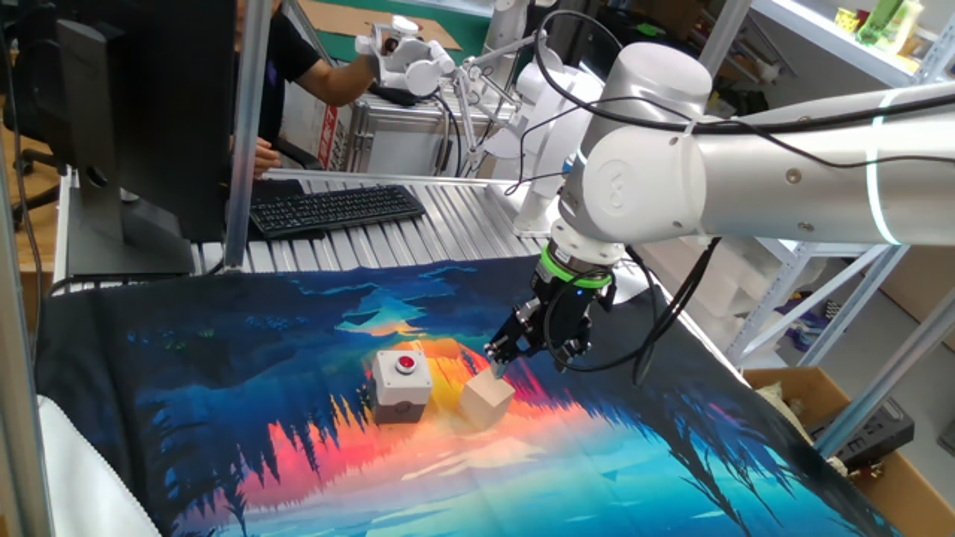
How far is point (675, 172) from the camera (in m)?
0.512
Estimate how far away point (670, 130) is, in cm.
53.0
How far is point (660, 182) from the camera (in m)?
0.522
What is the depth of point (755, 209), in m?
0.473
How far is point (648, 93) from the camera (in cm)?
63.6
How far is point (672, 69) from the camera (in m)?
0.631
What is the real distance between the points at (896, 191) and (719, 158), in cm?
11.8
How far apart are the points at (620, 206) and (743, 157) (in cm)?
11.1
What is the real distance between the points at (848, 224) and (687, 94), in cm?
23.1
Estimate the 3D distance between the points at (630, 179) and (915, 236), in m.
0.200
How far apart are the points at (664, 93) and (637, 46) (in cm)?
5.8
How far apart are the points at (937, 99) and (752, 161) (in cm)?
11.0
